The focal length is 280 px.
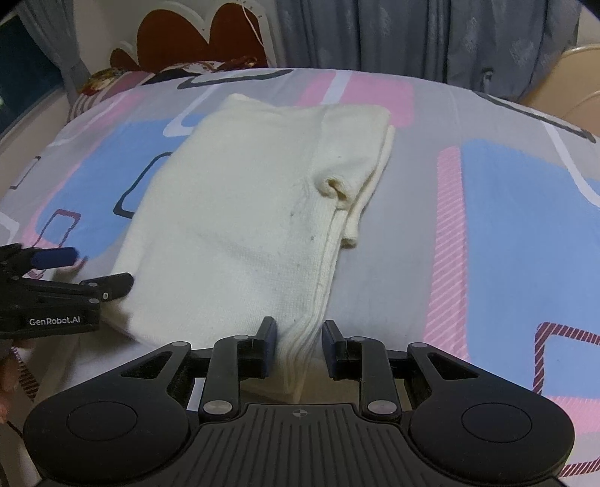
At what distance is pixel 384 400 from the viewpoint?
0.059m

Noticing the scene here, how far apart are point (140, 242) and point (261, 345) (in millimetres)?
108

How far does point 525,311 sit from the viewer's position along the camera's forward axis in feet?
0.456

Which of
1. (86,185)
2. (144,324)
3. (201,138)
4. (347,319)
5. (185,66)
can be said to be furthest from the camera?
(185,66)

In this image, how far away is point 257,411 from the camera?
0.185ft

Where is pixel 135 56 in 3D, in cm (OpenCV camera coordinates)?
(-105.8, -132.1, 124.3)

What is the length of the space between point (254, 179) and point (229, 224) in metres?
0.035

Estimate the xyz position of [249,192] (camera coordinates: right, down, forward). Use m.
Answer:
(-0.028, -0.039, 0.161)

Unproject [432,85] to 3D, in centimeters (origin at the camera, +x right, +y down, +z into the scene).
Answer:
(18.1, -23.4, 29.5)

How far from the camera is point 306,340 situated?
0.122 m

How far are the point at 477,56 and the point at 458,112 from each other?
925mm

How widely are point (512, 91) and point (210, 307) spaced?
4.222ft

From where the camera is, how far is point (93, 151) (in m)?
0.299

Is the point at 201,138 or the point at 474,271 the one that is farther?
the point at 201,138

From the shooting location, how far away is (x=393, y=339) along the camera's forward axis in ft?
0.481

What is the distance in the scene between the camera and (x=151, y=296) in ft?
0.456

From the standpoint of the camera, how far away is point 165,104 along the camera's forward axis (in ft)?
1.114

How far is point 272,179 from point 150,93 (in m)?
0.430

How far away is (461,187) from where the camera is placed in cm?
20.4

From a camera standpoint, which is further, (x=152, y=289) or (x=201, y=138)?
(x=201, y=138)

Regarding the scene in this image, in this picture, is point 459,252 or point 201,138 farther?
point 201,138

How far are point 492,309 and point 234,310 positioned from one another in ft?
0.507

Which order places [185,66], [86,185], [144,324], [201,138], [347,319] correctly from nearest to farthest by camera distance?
1. [144,324]
2. [347,319]
3. [201,138]
4. [86,185]
5. [185,66]
